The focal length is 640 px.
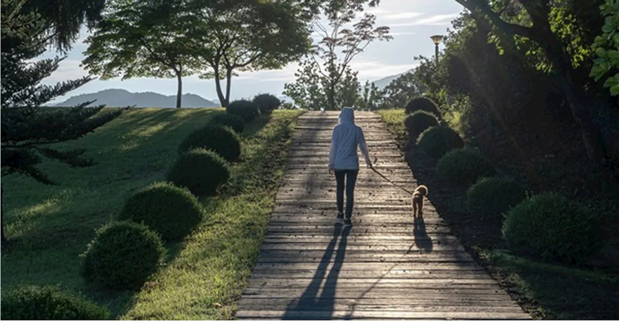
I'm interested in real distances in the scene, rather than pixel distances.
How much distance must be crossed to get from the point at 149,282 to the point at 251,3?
108 feet

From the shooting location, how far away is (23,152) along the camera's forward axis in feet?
40.9

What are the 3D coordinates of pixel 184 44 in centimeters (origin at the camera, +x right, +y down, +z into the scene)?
(-767, -711, 3888)

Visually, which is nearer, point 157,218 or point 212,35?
point 157,218

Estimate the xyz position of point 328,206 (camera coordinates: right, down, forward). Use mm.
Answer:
(407, 984, 13547)

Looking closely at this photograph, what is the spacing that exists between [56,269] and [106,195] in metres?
5.80

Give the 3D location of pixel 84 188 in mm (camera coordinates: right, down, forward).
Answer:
(-6231, 785, 17641)

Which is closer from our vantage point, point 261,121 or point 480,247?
point 480,247

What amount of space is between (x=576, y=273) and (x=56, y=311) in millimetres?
6985

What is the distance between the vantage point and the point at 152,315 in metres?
7.36

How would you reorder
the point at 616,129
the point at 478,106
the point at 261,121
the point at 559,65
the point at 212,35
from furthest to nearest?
the point at 212,35 → the point at 261,121 → the point at 478,106 → the point at 616,129 → the point at 559,65

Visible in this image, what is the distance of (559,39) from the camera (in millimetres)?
14211

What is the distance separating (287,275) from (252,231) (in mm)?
2793

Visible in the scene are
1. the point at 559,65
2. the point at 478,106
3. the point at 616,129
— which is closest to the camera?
the point at 559,65

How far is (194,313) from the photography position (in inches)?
285

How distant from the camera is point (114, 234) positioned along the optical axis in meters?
8.95

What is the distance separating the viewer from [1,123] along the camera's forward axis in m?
11.7

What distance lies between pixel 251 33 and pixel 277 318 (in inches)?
1365

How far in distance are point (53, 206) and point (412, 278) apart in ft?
34.5

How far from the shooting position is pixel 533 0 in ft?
41.0

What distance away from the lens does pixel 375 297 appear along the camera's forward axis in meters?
7.79

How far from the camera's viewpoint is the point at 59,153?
1274cm
